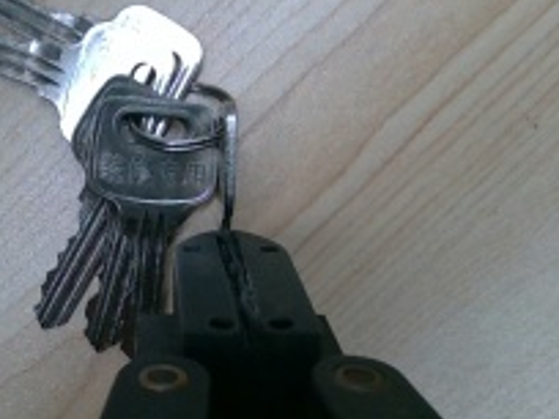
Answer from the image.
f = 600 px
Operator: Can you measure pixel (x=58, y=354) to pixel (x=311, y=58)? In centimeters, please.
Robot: 7.8
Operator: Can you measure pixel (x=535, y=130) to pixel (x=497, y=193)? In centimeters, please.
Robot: 1.4
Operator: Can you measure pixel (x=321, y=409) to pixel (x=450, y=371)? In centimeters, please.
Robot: 6.1
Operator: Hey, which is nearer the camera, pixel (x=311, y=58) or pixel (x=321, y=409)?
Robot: pixel (x=321, y=409)
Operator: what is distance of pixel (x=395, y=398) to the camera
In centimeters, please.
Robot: 7.1
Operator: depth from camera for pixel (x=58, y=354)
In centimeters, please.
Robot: 11.3
